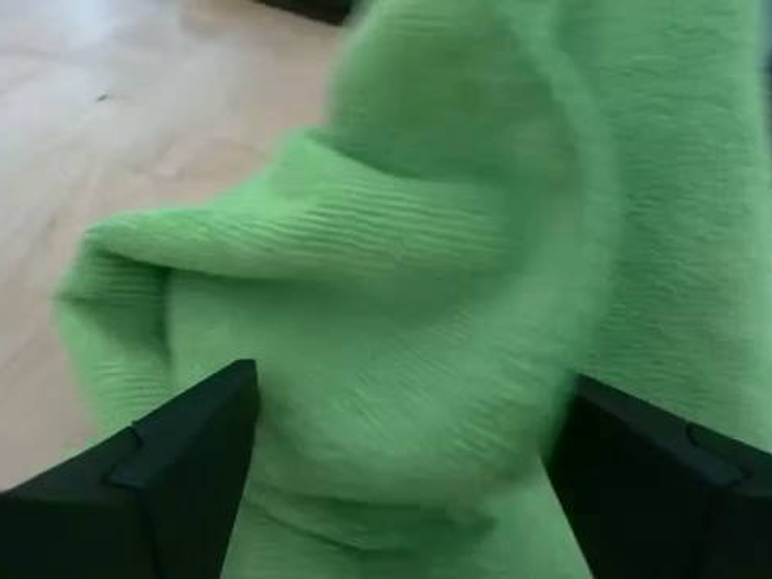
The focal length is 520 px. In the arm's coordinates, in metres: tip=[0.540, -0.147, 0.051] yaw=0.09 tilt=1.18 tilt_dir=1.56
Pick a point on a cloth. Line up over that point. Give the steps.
Cloth: at (500, 235)
Going straight down, the gripper lands at: (394, 384)
Error right in the picture ≈ 0.009 m
Error up in the picture ≈ 0.008 m
Picture right, in the arm's axes = (cos(yaw), sin(yaw)) = (cos(0.09), sin(0.09)) = (0.996, 0.090)
Picture up, in the arm's axes = (-sin(yaw), cos(yaw)) = (-0.090, 0.996)
Move = error right × picture right + error up × picture up = 0.009 × (0.996, 0.090) + 0.008 × (-0.090, 0.996) = (0.008, 0.009) m
Target = tip + move = (0.540, -0.147) + (0.008, 0.009) = (0.548, -0.138) m
Distance to move = √(0.008² + 0.009²) = 0.012 m
Lined up before the move (within 0.02 m)? 0.012 < 0.02, so yes
